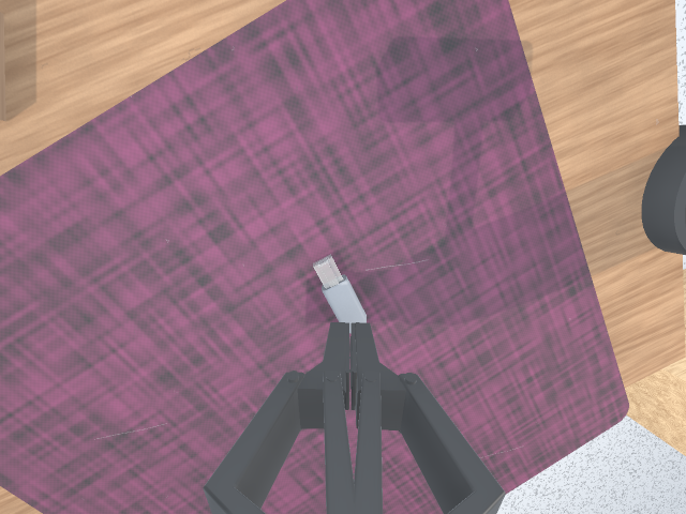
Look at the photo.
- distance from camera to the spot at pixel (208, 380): 17 cm
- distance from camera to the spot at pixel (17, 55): 12 cm
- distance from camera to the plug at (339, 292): 16 cm
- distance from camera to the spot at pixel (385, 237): 16 cm
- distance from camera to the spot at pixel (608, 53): 16 cm
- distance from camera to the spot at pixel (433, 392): 20 cm
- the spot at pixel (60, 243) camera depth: 14 cm
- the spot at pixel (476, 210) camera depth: 17 cm
